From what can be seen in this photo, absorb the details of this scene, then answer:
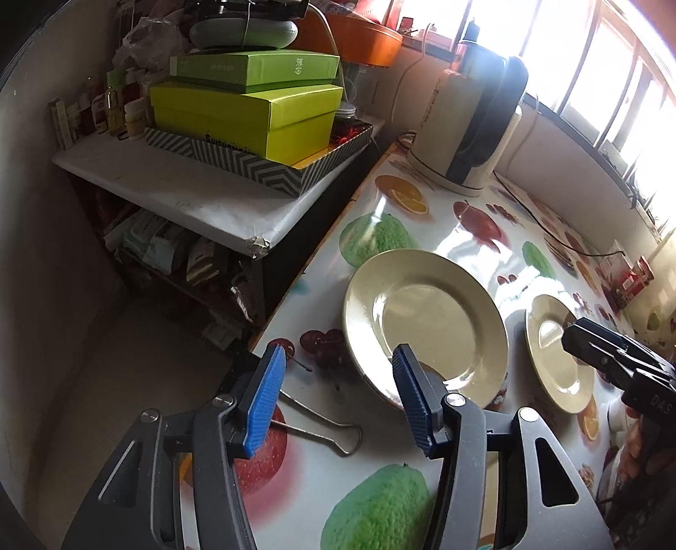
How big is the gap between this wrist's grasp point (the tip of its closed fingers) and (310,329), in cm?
5.7

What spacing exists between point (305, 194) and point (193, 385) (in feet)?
2.40

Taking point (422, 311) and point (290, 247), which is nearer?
point (422, 311)

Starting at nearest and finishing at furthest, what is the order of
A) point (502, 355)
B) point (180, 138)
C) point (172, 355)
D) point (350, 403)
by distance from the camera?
point (350, 403), point (502, 355), point (180, 138), point (172, 355)

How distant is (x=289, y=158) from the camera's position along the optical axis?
28.9 cm

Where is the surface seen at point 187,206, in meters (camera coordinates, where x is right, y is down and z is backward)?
(-0.159, -0.083, -0.237)

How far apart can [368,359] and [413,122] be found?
1.780 ft

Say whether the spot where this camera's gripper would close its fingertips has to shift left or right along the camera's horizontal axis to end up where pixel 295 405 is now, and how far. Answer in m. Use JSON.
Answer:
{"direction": "left", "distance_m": 0.026}

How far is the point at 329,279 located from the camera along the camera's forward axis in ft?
0.70

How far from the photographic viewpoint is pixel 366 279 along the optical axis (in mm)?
198

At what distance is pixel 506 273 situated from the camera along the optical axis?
10.57 inches

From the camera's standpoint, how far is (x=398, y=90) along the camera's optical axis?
17.39 inches

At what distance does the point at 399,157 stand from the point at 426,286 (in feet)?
0.90

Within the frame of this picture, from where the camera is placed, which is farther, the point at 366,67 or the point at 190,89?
the point at 366,67

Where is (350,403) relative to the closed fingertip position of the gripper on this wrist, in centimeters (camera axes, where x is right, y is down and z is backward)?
(1.0, 4.4, -2.8)

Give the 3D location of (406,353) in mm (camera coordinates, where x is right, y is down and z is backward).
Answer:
(29, 28, -100)

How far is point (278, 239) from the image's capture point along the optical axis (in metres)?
0.24

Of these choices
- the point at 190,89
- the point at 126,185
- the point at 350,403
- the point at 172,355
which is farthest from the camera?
the point at 172,355

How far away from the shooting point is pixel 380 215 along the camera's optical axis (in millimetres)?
273

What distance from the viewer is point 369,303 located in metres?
0.19

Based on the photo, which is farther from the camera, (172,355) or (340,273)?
(172,355)

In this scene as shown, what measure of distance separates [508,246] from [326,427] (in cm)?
32.9

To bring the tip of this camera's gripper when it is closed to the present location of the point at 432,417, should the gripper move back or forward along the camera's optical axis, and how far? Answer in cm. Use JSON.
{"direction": "back", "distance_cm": 6.4}

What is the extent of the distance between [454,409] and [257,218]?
0.758 feet

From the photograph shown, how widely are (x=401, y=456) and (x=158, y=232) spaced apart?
0.58 m

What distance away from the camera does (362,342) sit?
16.7cm

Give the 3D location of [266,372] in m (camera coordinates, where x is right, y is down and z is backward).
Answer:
(-0.028, 0.036, -0.097)
